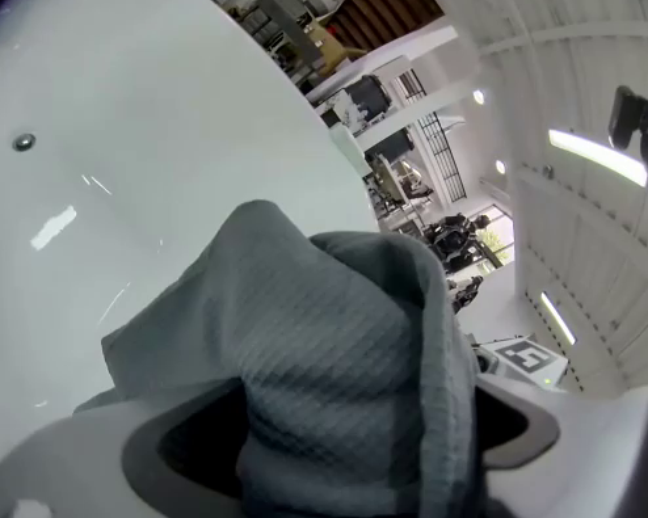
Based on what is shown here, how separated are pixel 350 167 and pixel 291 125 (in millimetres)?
136

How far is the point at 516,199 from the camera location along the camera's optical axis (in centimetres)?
252.6

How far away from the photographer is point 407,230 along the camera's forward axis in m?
3.003

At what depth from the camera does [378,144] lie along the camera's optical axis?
2.582 meters

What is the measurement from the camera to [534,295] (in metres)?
3.338

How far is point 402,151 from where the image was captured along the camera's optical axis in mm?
2653

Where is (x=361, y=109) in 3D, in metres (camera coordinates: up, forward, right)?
(1.791, 2.082, 0.390)

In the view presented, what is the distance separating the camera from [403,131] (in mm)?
2439

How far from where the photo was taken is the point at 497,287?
447.0 centimetres

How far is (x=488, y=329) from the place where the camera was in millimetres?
3993

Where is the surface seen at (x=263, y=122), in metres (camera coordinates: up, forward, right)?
(0.249, 0.330, -0.115)

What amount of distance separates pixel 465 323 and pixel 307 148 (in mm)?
6132

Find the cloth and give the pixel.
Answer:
(333,411)
